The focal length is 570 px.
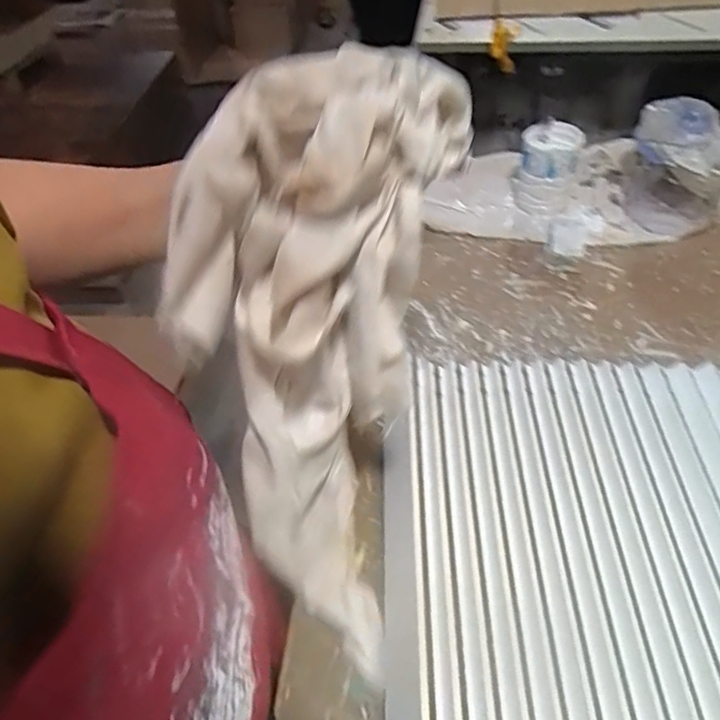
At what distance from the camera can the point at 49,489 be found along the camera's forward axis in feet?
0.618

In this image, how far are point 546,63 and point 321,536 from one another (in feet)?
3.986

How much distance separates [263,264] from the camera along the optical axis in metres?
0.292

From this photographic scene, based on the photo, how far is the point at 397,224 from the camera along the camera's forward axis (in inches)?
11.47

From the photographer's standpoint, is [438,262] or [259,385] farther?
[438,262]

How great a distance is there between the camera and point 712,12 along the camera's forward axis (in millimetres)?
1154

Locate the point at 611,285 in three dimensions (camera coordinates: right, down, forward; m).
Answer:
(0.268, -0.079, 0.609)

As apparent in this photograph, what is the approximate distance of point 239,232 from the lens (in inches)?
10.99

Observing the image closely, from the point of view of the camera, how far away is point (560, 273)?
62.5 centimetres

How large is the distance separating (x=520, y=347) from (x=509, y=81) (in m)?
1.116

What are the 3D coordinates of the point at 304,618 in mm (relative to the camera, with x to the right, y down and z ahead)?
(-39, 180, 396)

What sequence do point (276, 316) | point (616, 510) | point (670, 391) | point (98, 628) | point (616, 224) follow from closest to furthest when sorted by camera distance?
1. point (98, 628)
2. point (276, 316)
3. point (616, 510)
4. point (670, 391)
5. point (616, 224)

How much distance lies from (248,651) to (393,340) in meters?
0.182

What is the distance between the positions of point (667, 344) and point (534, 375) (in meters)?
0.160

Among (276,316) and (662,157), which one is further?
(662,157)

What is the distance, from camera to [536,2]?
1426 millimetres

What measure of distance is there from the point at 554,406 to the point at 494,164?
18.06 inches

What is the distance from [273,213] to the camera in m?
0.277

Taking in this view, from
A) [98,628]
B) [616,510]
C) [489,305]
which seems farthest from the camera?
[489,305]

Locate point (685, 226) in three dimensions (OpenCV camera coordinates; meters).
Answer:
(0.376, -0.154, 0.660)

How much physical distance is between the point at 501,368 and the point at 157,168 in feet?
1.013

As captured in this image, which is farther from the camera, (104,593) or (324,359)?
(324,359)

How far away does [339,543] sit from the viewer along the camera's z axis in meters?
0.411
